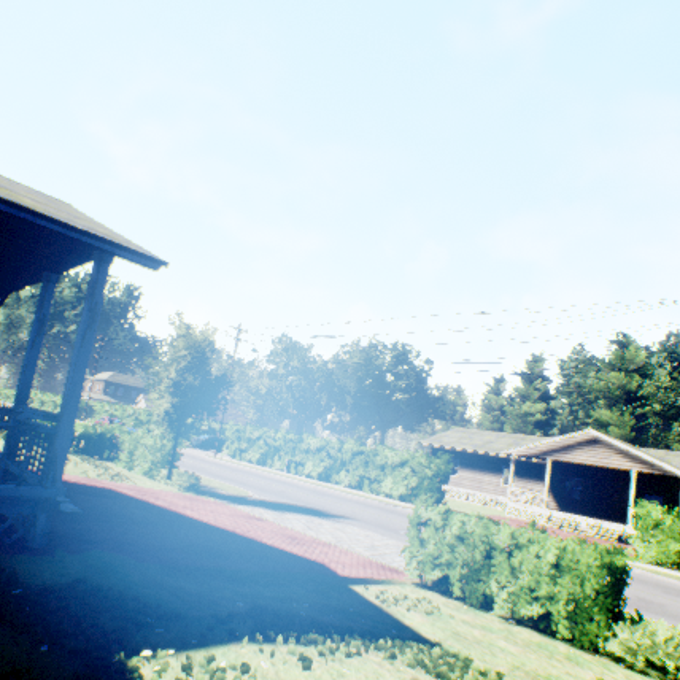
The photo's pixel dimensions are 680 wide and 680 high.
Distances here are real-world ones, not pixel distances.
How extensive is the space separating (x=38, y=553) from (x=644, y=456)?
3435cm

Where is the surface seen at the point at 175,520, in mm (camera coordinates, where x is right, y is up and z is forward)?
(-3942, -4333, 11491)

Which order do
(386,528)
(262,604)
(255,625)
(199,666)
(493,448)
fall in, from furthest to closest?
(493,448) → (386,528) → (262,604) → (255,625) → (199,666)

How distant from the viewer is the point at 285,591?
8.05m

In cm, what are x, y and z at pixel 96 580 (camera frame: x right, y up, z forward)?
(-286, -283, 550)

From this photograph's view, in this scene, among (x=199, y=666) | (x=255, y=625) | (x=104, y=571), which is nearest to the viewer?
(x=199, y=666)

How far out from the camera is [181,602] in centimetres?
536

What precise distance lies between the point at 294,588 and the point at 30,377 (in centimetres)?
595

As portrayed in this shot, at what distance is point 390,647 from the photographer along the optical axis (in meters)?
6.05

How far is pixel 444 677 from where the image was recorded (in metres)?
5.00

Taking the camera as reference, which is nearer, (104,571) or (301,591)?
(104,571)

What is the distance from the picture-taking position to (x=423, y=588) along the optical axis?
11.3 meters

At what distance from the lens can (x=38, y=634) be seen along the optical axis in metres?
3.95

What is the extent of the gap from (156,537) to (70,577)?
3.60m

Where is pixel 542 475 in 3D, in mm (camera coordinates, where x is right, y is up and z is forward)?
(15629, -10875, 40852)

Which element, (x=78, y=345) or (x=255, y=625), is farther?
(x=78, y=345)

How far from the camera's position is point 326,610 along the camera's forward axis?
7305 mm

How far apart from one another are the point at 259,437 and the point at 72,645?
40.0 meters

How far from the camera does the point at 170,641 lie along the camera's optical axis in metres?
4.36

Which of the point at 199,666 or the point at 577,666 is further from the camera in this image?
the point at 577,666

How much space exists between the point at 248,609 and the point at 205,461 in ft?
108

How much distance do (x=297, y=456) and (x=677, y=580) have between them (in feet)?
82.6

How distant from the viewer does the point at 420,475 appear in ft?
103
